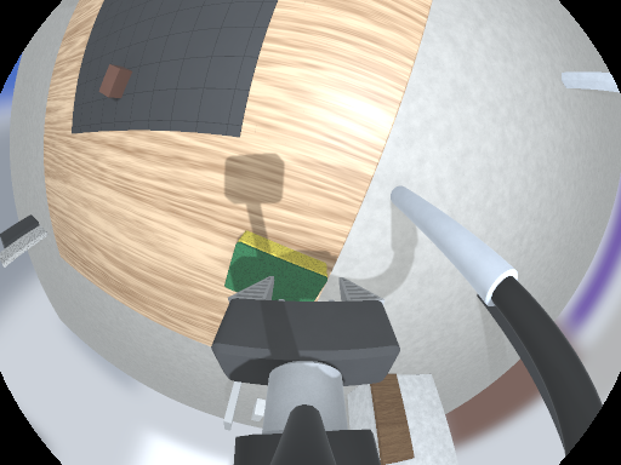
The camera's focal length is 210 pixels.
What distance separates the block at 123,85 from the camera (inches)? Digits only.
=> 6.3
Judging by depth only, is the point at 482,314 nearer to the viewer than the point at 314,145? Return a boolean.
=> false
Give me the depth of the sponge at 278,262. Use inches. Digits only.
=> 9.2
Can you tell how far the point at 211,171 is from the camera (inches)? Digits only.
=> 9.0
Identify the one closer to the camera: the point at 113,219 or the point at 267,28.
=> point at 267,28
